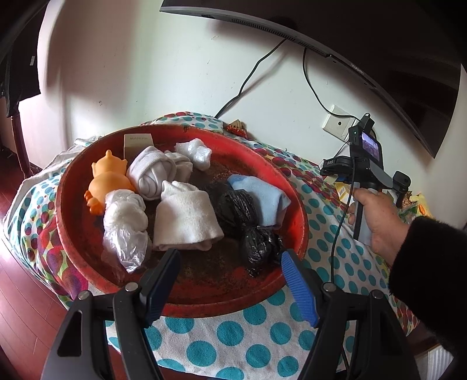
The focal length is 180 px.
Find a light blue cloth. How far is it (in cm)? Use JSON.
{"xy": [263, 196], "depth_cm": 22.3}
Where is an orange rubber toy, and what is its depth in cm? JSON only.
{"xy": [106, 180], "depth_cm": 15.6}
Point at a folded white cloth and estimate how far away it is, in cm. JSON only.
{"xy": [187, 216], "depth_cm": 16.0}
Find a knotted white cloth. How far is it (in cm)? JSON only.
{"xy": [155, 172], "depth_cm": 18.2}
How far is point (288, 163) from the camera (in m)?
0.446
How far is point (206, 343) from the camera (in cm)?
11.6
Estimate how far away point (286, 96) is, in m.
0.411
